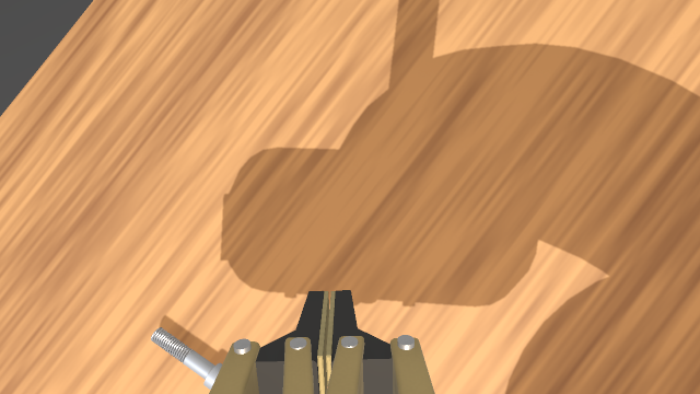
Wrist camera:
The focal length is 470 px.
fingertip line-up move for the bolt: 5.4 centimeters to the left; 2.3 centimeters down
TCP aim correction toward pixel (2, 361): 13.6 centimeters to the left; 3.7 centimeters down
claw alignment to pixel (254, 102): 3.3 centimeters to the left; 6.3 centimeters up
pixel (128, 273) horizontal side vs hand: Left
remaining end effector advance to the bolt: 0.7 centimeters
